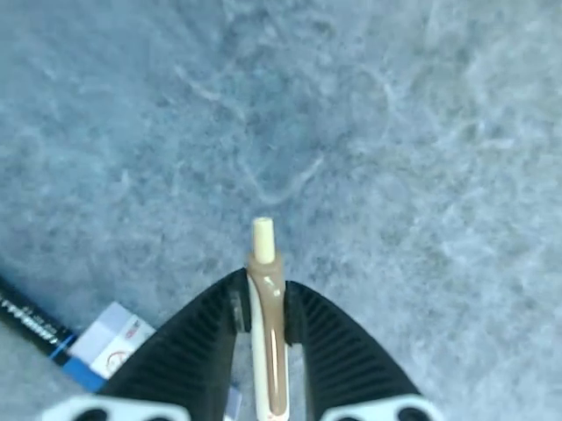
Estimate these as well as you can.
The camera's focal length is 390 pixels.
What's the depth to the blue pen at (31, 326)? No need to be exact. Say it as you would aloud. fourteen centimetres
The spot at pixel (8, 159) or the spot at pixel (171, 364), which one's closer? the spot at pixel (171, 364)
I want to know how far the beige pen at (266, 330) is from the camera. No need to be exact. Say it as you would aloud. twelve centimetres
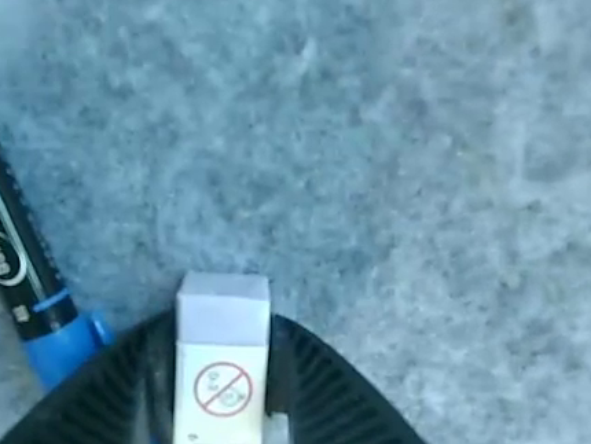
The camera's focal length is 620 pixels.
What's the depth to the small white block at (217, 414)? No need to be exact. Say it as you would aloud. eleven centimetres
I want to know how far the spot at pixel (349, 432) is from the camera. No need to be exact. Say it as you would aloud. nine centimetres
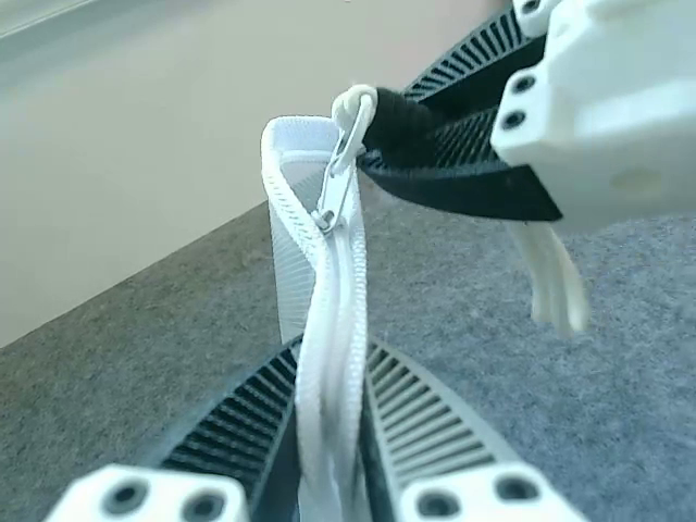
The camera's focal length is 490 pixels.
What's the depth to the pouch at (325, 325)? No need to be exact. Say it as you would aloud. eleven centimetres
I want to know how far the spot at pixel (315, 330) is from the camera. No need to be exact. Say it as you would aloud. eleven centimetres
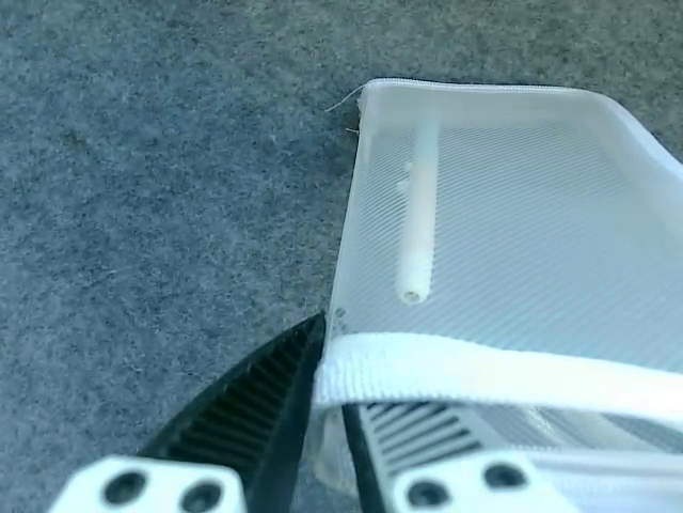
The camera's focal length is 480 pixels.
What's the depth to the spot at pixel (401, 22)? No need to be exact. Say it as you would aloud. thirty-four centimetres
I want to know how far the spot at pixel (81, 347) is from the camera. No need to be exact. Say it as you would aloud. twenty-nine centimetres
